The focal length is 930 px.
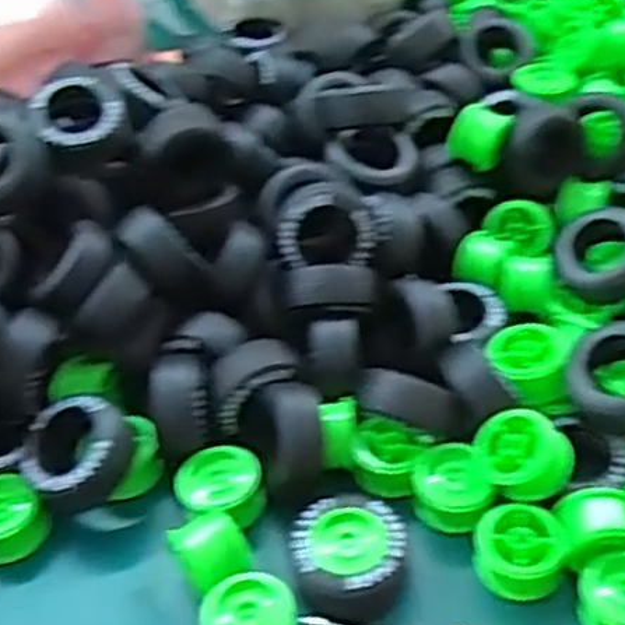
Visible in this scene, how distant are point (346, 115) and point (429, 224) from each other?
3.08 inches

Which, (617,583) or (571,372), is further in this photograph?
(571,372)

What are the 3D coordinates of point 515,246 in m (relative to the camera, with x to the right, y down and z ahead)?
(0.112, -0.036, 0.507)

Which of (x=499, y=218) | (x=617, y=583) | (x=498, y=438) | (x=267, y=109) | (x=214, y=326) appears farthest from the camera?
(x=267, y=109)

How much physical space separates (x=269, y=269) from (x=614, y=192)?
199 millimetres

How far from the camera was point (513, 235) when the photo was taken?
1.677 ft

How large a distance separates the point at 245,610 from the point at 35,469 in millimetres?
115

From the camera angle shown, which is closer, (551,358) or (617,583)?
(617,583)

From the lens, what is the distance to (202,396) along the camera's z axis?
426mm

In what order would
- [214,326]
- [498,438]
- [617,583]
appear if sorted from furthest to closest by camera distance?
[214,326] → [498,438] → [617,583]

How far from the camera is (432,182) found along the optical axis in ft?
1.713

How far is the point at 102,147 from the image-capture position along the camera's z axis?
0.488m

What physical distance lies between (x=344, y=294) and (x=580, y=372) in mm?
115

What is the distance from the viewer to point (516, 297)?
481 millimetres

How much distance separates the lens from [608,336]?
41.6cm

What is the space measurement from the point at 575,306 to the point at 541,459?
0.118 metres

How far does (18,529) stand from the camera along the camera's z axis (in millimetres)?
414

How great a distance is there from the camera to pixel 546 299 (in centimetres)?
47.7

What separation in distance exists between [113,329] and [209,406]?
64 millimetres

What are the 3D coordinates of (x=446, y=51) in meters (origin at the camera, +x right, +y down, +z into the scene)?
(0.085, -0.165, 0.577)

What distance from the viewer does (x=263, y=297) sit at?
0.468 meters

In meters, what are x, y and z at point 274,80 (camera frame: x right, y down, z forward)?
(-0.024, -0.150, 0.596)
